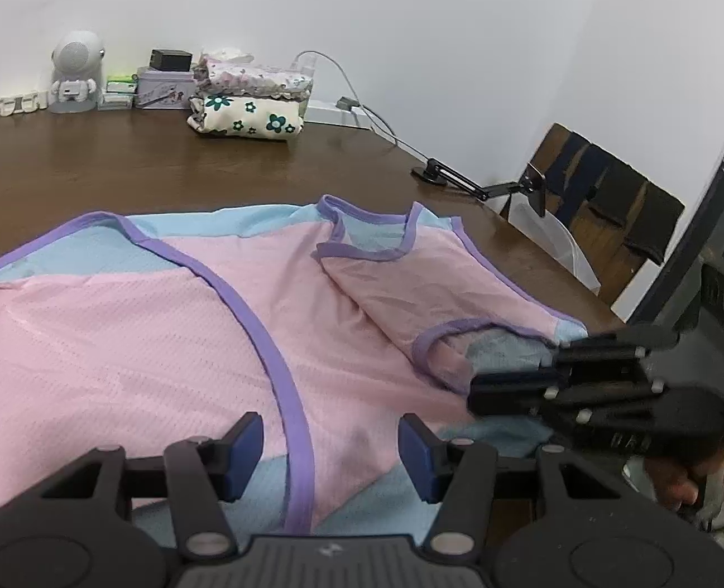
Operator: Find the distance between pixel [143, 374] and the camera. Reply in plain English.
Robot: 7.4in or so.
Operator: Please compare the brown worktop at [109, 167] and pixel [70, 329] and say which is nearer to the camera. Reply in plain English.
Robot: Pixel [70, 329] is nearer the lens.
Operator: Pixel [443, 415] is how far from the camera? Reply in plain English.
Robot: 8.9in from the camera.
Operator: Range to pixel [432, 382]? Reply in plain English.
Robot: Its depth is about 9.6in.
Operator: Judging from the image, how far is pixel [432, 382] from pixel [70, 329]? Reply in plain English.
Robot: Just about 8.4in.
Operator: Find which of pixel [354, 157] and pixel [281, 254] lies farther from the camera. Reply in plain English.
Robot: Probably pixel [354, 157].
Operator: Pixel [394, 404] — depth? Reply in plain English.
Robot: About 8.7in from the camera.
